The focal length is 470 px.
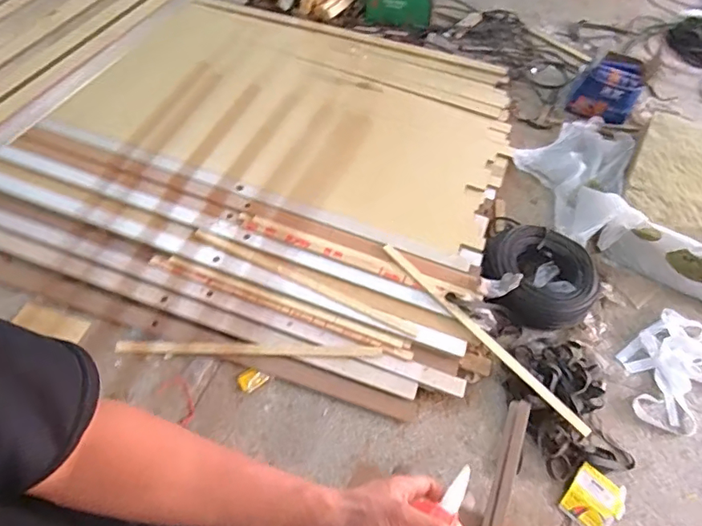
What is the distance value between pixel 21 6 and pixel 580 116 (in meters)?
2.161

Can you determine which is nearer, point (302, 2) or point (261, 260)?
point (261, 260)

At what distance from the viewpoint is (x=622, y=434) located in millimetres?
1516

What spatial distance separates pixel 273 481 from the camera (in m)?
0.425

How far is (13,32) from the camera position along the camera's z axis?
41.33 inches

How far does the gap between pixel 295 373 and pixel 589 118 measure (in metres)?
1.780

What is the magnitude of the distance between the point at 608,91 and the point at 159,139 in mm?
1967

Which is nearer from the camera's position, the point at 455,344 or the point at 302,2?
the point at 455,344

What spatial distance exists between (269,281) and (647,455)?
4.428 ft

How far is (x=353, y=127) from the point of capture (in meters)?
2.030

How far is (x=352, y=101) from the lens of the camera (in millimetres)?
2092

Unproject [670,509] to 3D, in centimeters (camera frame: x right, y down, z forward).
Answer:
(96.1, 74.3, 140.7)

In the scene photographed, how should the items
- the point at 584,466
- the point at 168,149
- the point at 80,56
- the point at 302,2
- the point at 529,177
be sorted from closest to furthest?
the point at 80,56, the point at 584,466, the point at 168,149, the point at 529,177, the point at 302,2

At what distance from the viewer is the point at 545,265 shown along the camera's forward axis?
5.656 feet

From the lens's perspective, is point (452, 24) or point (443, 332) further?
point (452, 24)

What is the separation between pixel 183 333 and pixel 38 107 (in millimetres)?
828

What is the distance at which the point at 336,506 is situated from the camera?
42.7cm

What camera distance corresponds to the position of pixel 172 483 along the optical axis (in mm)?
399

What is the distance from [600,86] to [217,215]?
1802 millimetres

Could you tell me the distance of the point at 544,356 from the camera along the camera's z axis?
5.207 feet

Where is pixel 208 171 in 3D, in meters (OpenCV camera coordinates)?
(-0.547, -0.352, 1.792)

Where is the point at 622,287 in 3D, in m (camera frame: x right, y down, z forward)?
(1.034, 0.093, 1.783)

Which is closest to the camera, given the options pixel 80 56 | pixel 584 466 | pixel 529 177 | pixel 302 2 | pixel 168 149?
pixel 80 56
